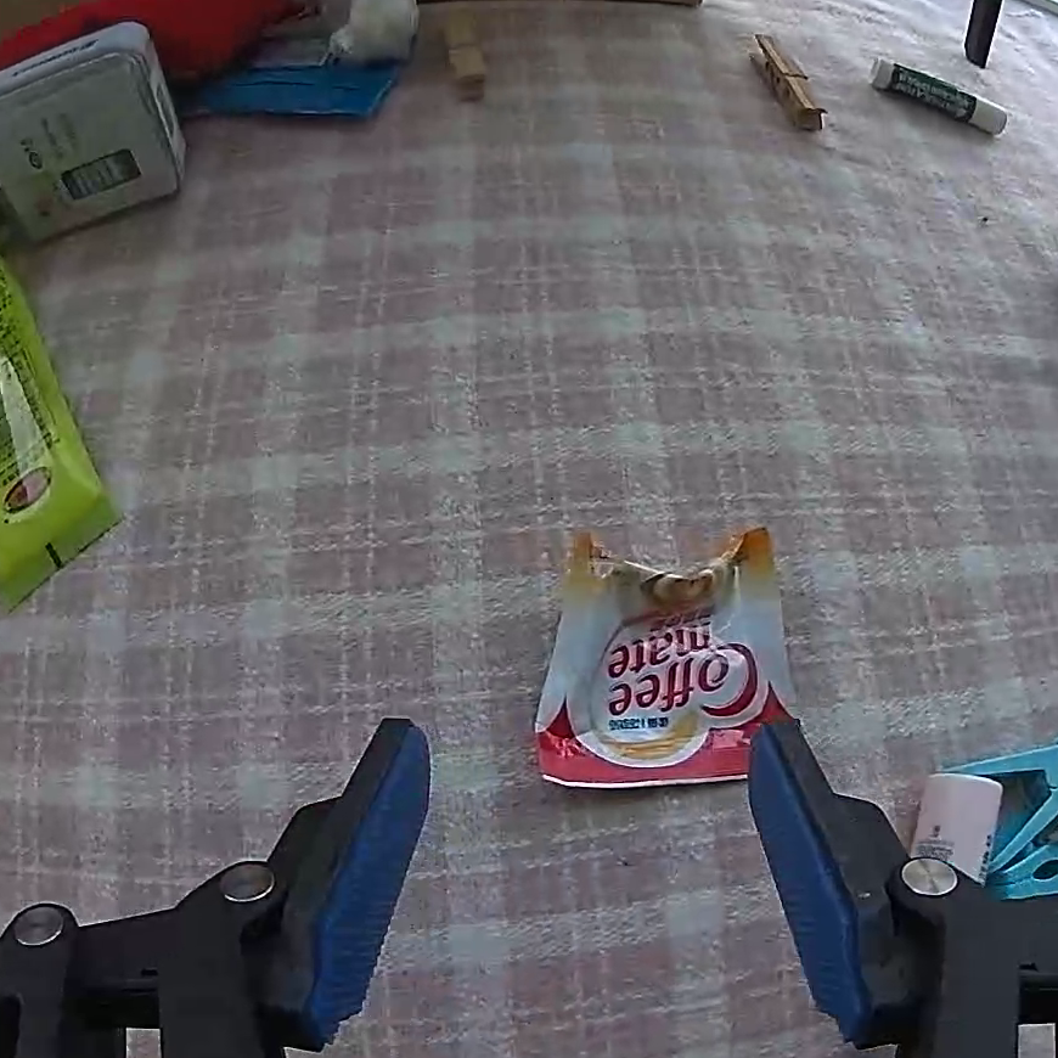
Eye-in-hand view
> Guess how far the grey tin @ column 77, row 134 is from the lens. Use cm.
17.0 centimeters.
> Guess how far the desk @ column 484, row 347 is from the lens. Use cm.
20.1 centimeters.
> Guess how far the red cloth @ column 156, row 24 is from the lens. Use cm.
16.8 centimeters.
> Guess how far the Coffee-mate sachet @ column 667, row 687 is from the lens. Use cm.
16.8 centimeters.
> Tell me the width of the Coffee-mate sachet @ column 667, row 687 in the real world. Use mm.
56 millimeters.
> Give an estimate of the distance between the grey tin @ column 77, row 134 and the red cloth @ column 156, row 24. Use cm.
4.4 centimeters.
